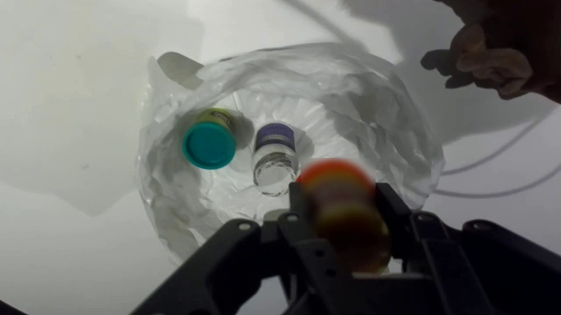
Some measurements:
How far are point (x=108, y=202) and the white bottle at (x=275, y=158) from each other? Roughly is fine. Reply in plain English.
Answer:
Taking depth into account, point (x=108, y=202) and the white bottle at (x=275, y=158) are 255 millimeters apart.
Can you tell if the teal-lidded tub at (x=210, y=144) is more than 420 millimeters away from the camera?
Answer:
no
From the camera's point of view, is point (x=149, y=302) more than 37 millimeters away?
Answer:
yes
